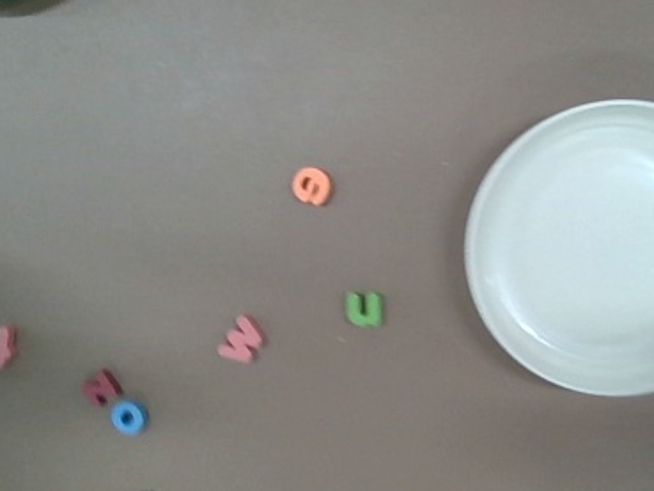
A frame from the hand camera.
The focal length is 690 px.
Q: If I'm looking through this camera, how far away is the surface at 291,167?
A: Around 50.4 centimetres.
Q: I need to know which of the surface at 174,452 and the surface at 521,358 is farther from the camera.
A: The surface at 174,452.
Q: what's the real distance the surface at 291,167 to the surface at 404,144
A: Around 8.4 centimetres.
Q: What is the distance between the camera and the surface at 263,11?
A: Around 49.7 centimetres.
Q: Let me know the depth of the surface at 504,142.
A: Around 46.8 centimetres.
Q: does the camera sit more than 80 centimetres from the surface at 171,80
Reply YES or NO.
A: NO.
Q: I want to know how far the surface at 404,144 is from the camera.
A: Around 48.4 centimetres.
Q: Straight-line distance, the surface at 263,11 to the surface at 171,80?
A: Around 8.4 centimetres.
